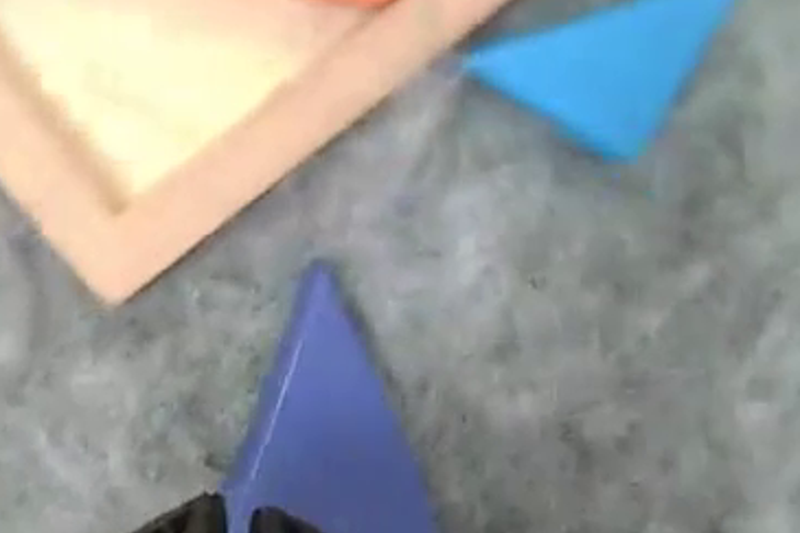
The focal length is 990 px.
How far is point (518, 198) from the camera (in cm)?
16.4
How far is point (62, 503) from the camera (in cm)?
15.8
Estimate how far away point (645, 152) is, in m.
0.167
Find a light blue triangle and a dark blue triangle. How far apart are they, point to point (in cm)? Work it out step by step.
Light blue triangle: pixel (616, 58), depth ≈ 15.3 cm
Dark blue triangle: pixel (343, 452), depth ≈ 16.0 cm
Offset in the image plane ≈ 7.4 cm
Depth offset = 16.0 - 15.3 = 0.7 cm
Total distance = √(offset in the image plane² + depth offset²) = √(7.4² + 0.7²) = 7.4 cm
